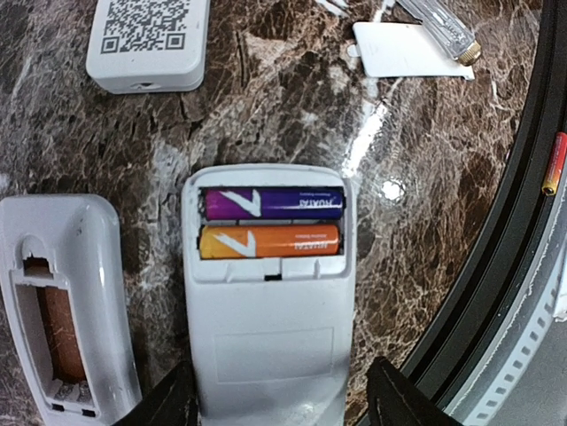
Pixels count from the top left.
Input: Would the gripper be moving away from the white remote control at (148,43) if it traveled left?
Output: no
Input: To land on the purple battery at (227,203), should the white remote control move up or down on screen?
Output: down
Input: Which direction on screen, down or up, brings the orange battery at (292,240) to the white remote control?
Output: up
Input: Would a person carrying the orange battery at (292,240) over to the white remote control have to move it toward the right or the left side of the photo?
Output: left
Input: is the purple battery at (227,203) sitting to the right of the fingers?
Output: no
